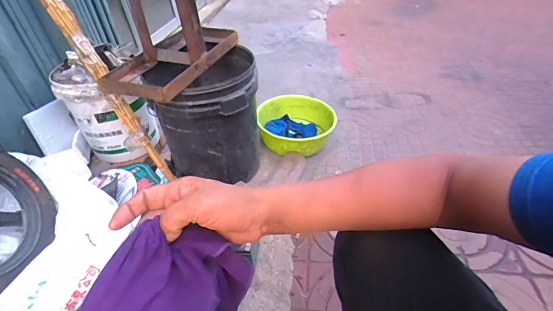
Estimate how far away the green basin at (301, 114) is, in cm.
137.5
